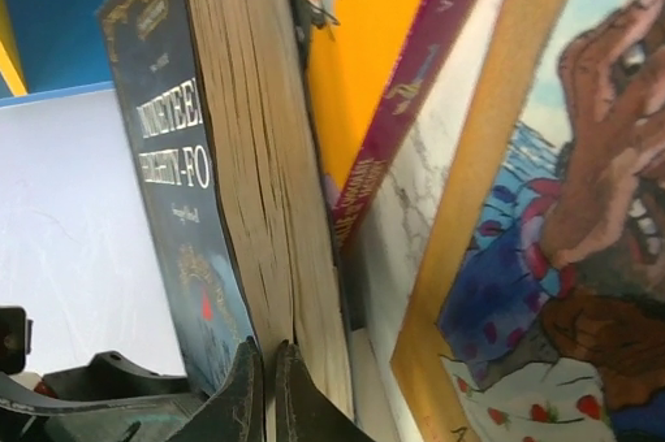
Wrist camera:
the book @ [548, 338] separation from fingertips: 0.080 m.
